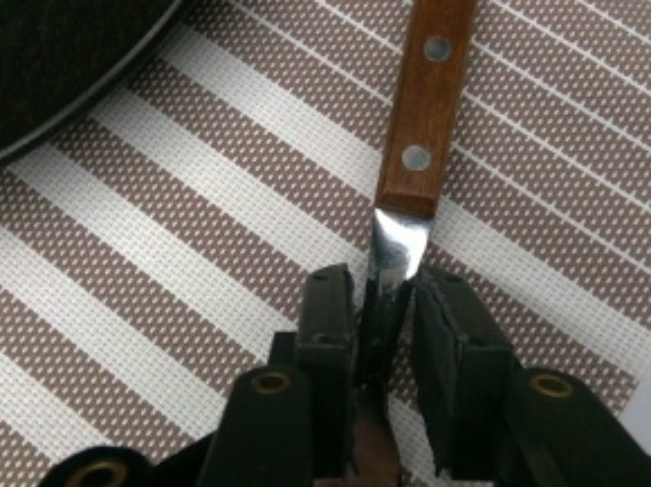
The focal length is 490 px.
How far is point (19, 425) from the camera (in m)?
0.112
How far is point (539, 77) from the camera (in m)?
0.123
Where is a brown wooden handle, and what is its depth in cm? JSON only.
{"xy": [416, 97], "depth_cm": 9.1}
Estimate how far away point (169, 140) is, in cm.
12.3
